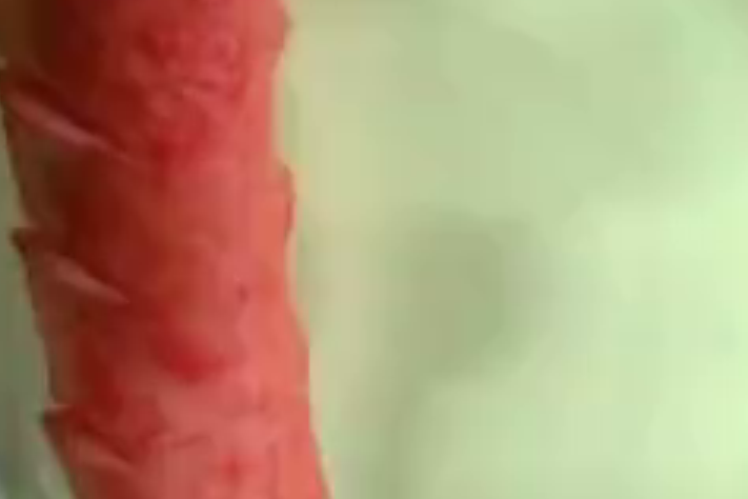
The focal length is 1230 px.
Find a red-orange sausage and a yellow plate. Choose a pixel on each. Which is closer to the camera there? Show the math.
Red-orange sausage: at (143, 118), depth ≈ 10.5 cm
Yellow plate: at (714, 276), depth ≈ 15.3 cm
Comparison: 10.5 < 15.3
Closer: red-orange sausage
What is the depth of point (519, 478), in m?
0.165
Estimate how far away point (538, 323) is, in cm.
15.4
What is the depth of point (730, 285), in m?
0.154
